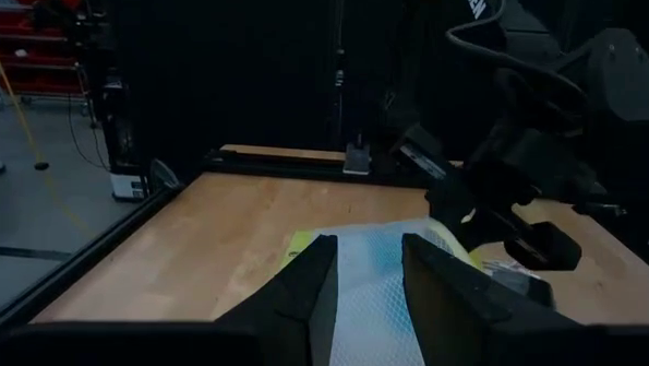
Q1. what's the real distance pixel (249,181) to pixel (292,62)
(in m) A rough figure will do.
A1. 0.73 m

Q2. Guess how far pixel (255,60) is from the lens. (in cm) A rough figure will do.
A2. 130 cm

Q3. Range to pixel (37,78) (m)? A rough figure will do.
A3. 4.60 m

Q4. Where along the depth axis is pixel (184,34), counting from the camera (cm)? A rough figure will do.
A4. 130 cm

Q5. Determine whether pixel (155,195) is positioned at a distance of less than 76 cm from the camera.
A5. Yep

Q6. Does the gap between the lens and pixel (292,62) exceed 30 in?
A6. Yep

